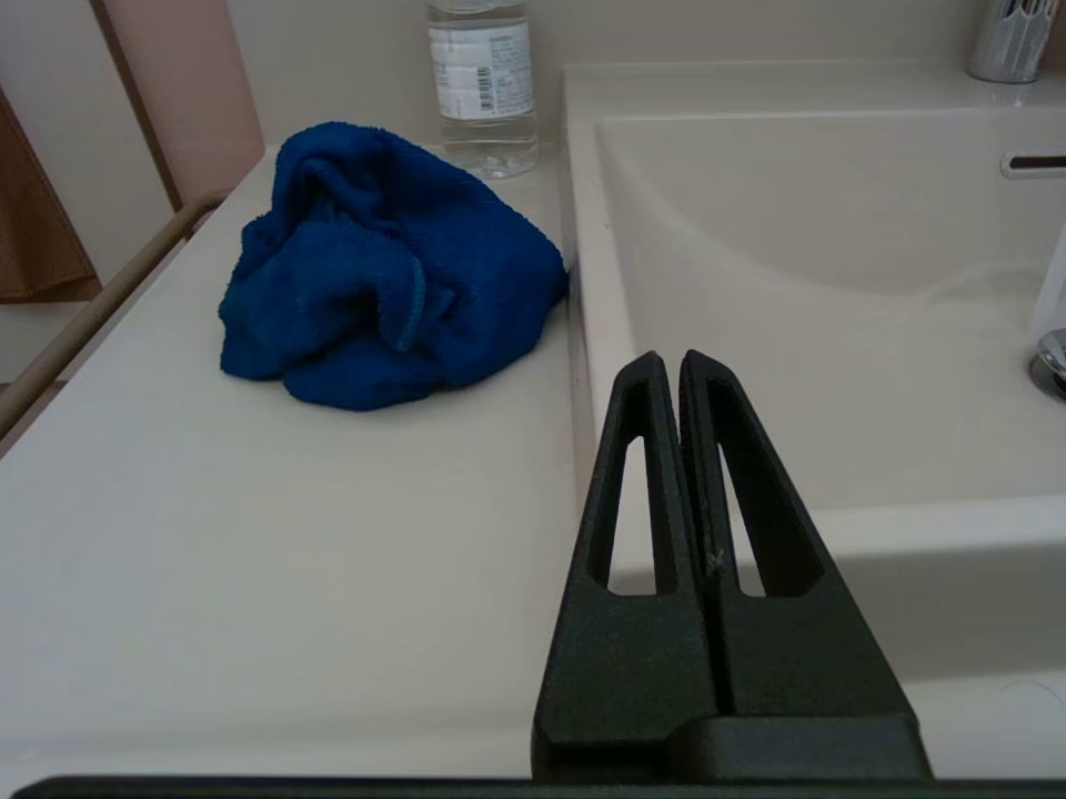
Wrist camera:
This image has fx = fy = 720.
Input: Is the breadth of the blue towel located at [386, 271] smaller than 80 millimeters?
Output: No.
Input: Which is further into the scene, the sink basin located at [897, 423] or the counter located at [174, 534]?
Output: The sink basin.
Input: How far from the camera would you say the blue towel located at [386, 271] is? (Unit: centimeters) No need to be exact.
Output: 26 centimeters.
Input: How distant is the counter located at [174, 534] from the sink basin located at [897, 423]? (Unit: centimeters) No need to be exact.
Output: 34 centimeters.
